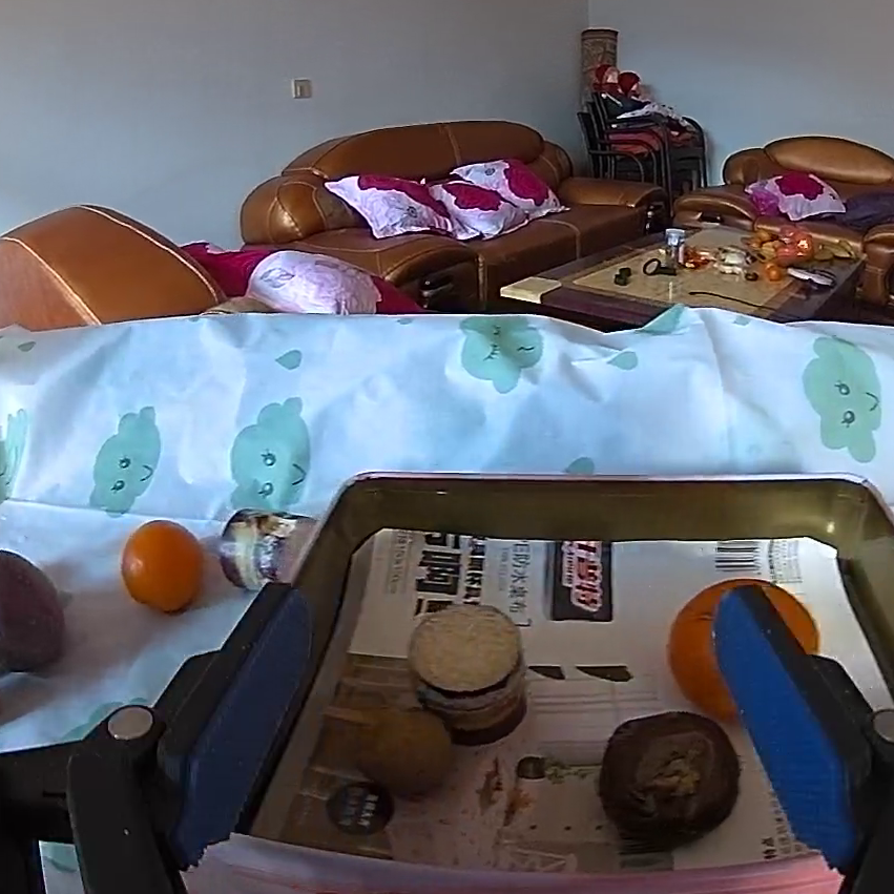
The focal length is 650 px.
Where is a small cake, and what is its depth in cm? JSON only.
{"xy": [462, 651], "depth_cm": 17.8}
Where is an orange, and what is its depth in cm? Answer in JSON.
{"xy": [160, 557], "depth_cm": 22.5}
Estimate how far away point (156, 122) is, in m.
2.05
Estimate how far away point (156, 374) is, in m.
0.33
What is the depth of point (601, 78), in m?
3.94
